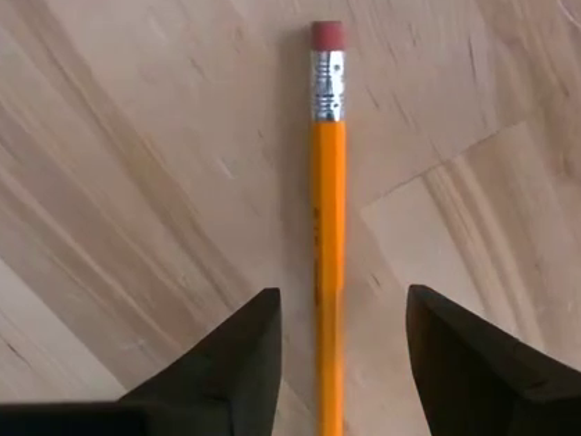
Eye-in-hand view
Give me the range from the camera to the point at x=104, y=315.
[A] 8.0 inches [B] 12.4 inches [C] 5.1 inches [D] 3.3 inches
C
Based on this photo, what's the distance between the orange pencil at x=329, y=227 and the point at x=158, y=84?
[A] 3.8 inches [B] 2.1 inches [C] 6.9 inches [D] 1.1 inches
B
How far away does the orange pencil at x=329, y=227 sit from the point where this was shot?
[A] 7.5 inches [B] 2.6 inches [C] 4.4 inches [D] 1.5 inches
C
